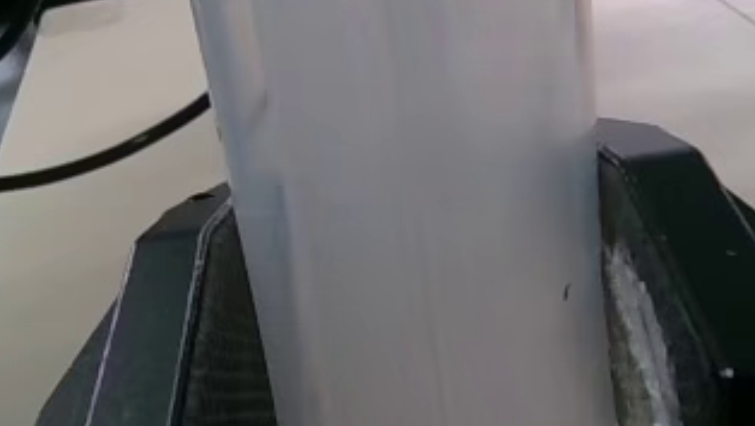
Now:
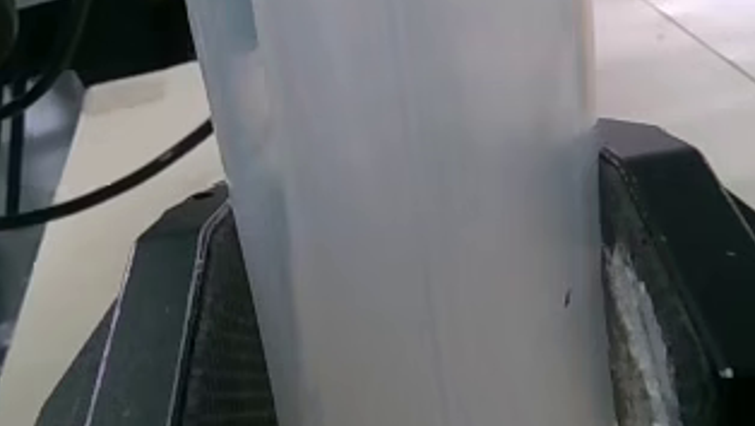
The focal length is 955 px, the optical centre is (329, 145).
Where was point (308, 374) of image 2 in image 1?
moved
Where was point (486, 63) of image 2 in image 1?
moved
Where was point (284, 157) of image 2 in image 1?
moved
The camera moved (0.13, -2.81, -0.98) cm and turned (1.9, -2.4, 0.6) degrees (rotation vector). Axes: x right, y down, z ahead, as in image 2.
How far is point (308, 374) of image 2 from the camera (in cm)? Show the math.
In image 1: it moved, so can't triangulate
Estimated depth ≈ 8.1 cm
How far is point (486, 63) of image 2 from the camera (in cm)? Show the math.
In image 1: it moved, so can't triangulate
Estimated depth ≈ 7.4 cm
